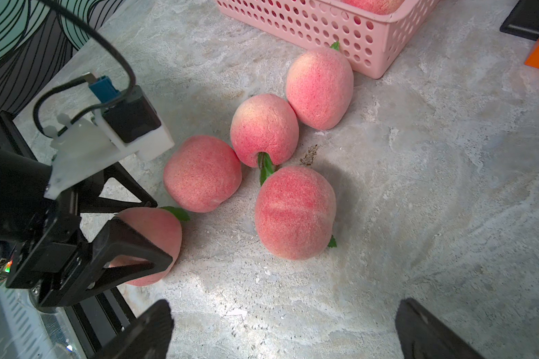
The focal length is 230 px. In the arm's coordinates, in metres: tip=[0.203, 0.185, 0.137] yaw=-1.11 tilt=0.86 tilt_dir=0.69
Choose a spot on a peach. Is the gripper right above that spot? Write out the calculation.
Peach: pixel (295, 201)
Going straight down, the gripper lands at: (316, 291)
Error right in the image: about -0.005 m
Error up in the image: about 0.065 m
Image right, in the arm's axes = (cos(yaw), sin(yaw)) = (cos(-1.11), sin(-1.11)) = (0.445, -0.896)
Image up, in the arm's axes = (-sin(yaw), cos(yaw)) = (0.896, 0.445)
Move = error right * image right + error up * image up = -0.005 * (0.445, -0.896) + 0.065 * (0.896, 0.445) = (0.056, 0.033) m
Goal = tip + move = (0.203, 0.185) + (0.056, 0.033) = (0.259, 0.218) m
Length of the move = sqrt(0.056^2 + 0.033^2) = 0.065 m
Lined up (within 0.02 m)? 0.065 >= 0.02, so no
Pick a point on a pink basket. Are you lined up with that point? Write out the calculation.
Pink basket: pixel (305, 16)
Going straight down, the gripper lands at: (316, 291)
Error right in the image: about 0.008 m, after correcting for the viewing angle (in raw pixels, the point is left of the landing spot)
Error up in the image: about 0.285 m
Image right, in the arm's axes = (cos(yaw), sin(yaw)) = (cos(-1.11), sin(-1.11)) = (0.445, -0.896)
Image up, in the arm's axes = (-sin(yaw), cos(yaw)) = (0.896, 0.445)
Move = error right * image right + error up * image up = 0.008 * (0.445, -0.896) + 0.285 * (0.896, 0.445) = (0.259, 0.120) m
Goal = tip + move = (0.203, 0.185) + (0.259, 0.120) = (0.462, 0.305) m
Length of the move = sqrt(0.259^2 + 0.120^2) = 0.285 m
Lined up (within 0.02 m)? 0.285 >= 0.02, so no
